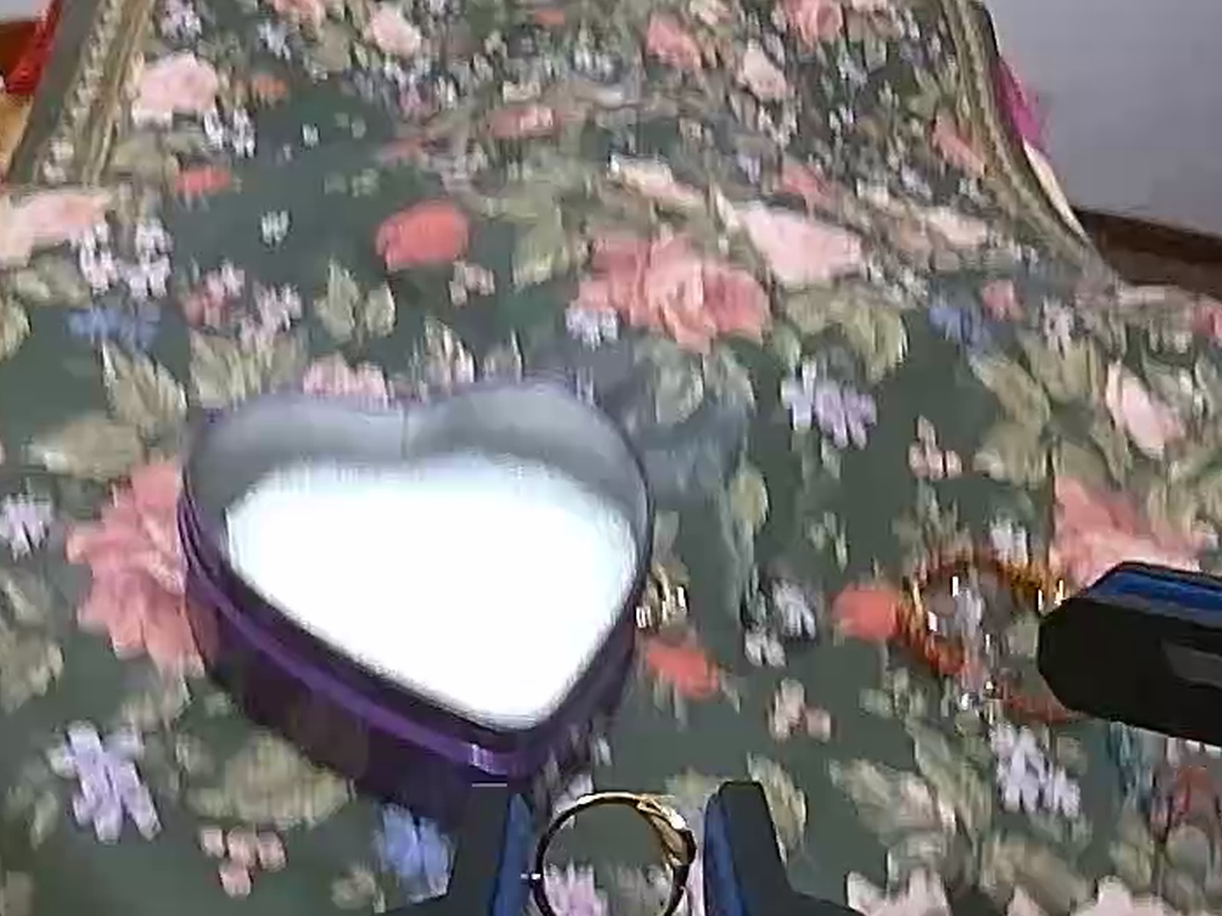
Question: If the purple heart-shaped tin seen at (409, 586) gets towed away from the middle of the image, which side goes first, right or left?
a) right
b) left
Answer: b

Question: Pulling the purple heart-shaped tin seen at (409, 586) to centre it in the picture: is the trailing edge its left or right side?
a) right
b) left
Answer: b

